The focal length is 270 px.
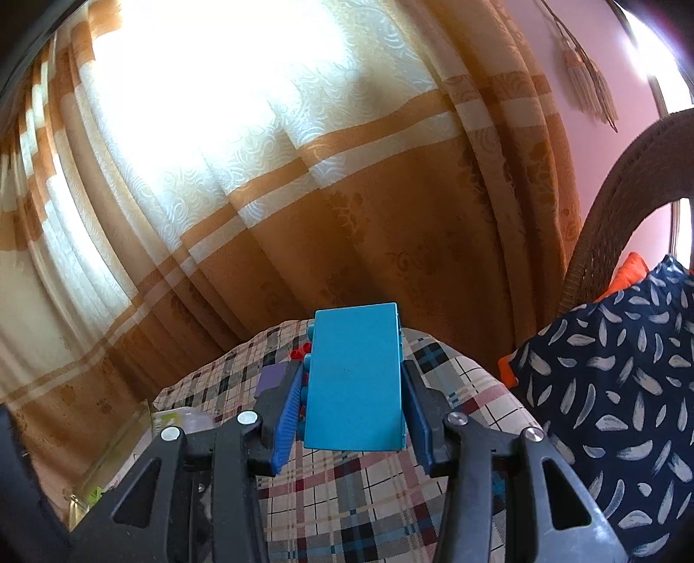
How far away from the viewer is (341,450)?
0.290 ft

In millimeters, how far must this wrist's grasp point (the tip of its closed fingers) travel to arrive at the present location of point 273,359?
193

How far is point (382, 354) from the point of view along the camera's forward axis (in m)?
0.105

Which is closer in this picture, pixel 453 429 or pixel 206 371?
pixel 453 429

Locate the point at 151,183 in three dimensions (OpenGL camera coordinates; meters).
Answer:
(-0.381, 0.221, -0.370)

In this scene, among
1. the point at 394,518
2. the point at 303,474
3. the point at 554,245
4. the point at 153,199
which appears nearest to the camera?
the point at 394,518

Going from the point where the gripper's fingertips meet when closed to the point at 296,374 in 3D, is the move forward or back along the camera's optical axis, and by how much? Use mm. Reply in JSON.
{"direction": "back", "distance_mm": 25}

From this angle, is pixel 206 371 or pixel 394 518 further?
pixel 206 371

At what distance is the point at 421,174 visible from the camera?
0.356 meters

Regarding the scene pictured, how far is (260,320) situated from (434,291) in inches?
13.65

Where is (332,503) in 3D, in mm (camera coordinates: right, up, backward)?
(-11, -131, -134)

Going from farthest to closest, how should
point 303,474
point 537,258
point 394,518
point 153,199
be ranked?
1. point 153,199
2. point 537,258
3. point 303,474
4. point 394,518

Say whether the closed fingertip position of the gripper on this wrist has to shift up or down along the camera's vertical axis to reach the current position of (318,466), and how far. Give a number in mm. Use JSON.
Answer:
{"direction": "down", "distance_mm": 84}

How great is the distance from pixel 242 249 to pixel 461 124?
0.424 meters

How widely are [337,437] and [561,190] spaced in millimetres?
444

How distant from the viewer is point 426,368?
0.593 feet

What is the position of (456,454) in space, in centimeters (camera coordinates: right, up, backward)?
(3.0, -4.4, -6.2)

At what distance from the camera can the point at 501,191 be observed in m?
0.263

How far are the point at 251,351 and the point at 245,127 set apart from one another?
357mm

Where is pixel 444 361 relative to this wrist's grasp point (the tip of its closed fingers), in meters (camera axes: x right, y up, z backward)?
(0.066, -0.008, -0.048)

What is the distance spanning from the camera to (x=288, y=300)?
1.747 feet

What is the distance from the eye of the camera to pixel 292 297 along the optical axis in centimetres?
53.4

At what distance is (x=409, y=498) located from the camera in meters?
0.113

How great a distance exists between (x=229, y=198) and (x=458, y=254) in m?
0.373

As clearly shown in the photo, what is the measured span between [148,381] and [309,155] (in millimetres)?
1218

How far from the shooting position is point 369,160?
13.38 inches

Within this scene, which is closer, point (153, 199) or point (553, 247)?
point (553, 247)
